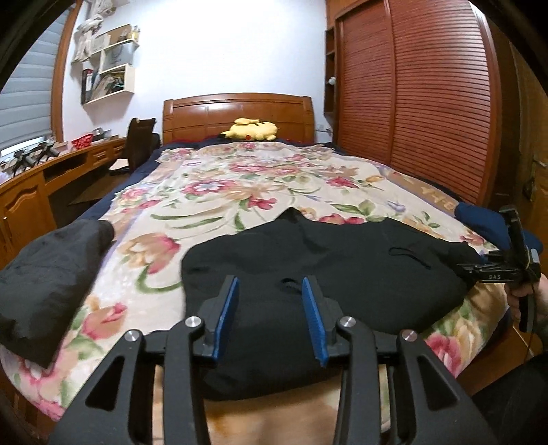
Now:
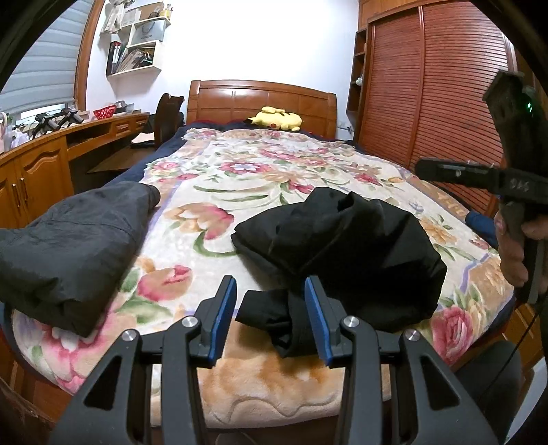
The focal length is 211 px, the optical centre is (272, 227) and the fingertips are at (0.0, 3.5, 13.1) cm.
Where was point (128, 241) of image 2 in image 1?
[76, 282]
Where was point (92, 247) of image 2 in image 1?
[43, 291]
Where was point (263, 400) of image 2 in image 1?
out of view
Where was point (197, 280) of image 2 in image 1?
[130, 319]
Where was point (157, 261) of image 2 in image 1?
[102, 300]
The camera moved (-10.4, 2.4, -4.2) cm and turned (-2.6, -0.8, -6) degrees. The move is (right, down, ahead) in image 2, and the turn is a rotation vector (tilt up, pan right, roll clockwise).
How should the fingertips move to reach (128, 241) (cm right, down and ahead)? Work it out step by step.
Same point in image 1: (76, 282)
Lens distortion: too large to triangulate
Depth by eye ≈ 27.0 cm
Right of the camera ≈ -22.2 cm
Down from the camera ≈ 2.2 cm
From the fingertips = (right, down, depth) - fingertips = (-22.2, 2.2, 27.0) - (0.0, 3.5, 13.1) = (-22.2, -1.3, 13.9) cm
Is that point where the fingertips would close? no
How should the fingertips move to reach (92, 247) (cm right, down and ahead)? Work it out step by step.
Same point in image 1: (43, 291)
Lens distortion: too large to triangulate
Depth by eye ≈ 20.3 cm
Right of the camera ≈ -24.0 cm
Down from the camera ≈ 2.7 cm
From the fingertips = (right, down, depth) - fingertips = (-24.0, 2.7, 20.3) - (0.0, 3.5, 13.1) = (-24.0, -0.8, 7.2) cm
Is that point where the fingertips would close? no
